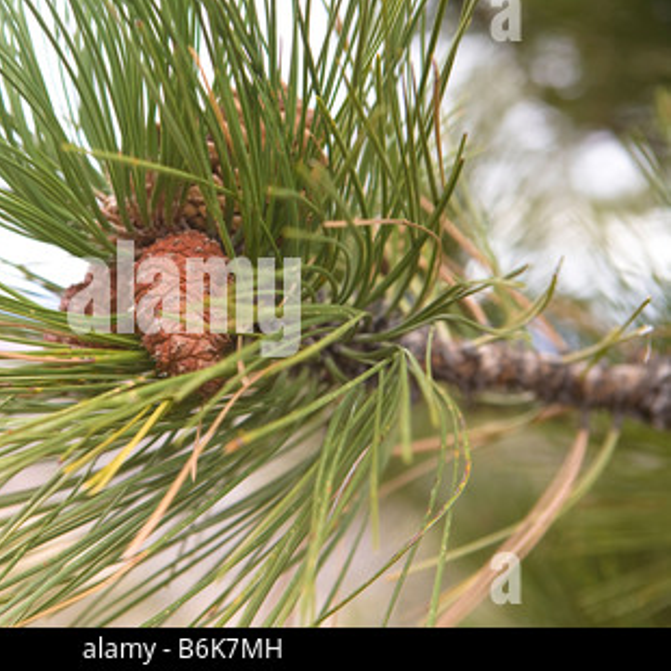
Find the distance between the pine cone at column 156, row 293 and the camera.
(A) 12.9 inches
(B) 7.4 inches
A
